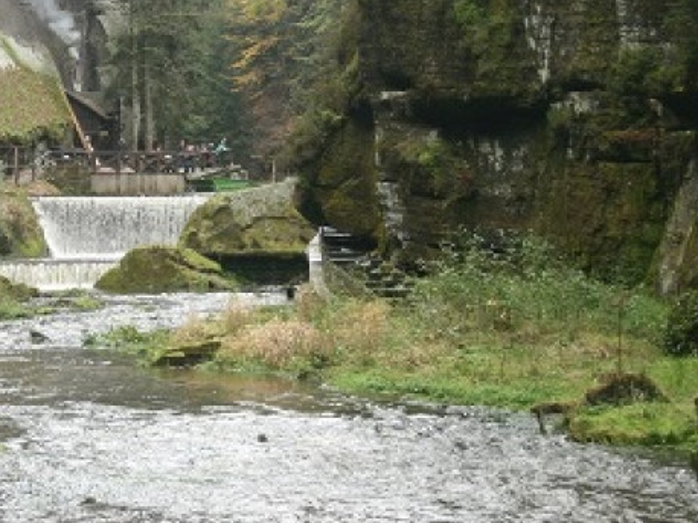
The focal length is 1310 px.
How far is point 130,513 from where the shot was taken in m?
10.3

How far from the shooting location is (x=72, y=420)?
48.7ft

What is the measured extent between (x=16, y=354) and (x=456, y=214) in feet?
28.9

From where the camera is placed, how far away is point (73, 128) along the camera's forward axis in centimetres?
5398

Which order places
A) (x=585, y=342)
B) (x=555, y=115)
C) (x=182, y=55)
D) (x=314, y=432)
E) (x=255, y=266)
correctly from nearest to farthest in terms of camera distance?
(x=314, y=432), (x=585, y=342), (x=555, y=115), (x=255, y=266), (x=182, y=55)

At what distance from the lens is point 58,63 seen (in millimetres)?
57849

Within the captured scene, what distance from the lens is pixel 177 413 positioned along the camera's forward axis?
15.4m

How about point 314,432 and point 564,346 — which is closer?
point 314,432

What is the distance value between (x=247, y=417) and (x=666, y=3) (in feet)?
33.8

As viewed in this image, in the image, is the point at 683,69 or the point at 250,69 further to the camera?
the point at 250,69

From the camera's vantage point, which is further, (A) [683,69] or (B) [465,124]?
(B) [465,124]

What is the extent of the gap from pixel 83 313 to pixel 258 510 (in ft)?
56.6

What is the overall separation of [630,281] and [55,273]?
1663 centimetres

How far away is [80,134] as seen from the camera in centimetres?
5392

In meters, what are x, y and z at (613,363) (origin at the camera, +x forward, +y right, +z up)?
(17.07, 3.36, -1.29)

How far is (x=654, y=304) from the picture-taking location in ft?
63.7

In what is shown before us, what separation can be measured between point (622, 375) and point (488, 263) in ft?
23.4

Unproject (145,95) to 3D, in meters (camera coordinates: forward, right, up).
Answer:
(53.74, -8.43, 6.88)

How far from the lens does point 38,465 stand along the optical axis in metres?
12.1

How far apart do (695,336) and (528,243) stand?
15.4ft

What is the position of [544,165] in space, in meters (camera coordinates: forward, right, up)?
(23.96, 3.53, 1.75)

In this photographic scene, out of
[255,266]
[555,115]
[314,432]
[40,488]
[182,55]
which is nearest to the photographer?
[40,488]

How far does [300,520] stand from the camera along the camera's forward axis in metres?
10.1
